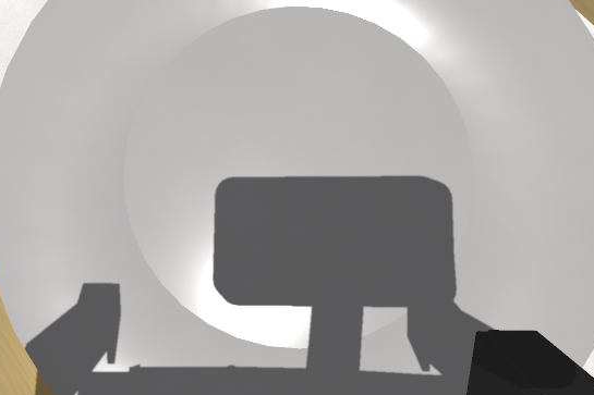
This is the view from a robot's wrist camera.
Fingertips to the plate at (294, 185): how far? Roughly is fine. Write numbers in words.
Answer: Ten centimetres
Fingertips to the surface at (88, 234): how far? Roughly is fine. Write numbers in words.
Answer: Ten centimetres
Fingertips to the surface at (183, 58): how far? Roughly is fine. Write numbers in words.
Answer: Thirteen centimetres
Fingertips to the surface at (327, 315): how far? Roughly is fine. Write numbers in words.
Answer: Nine centimetres
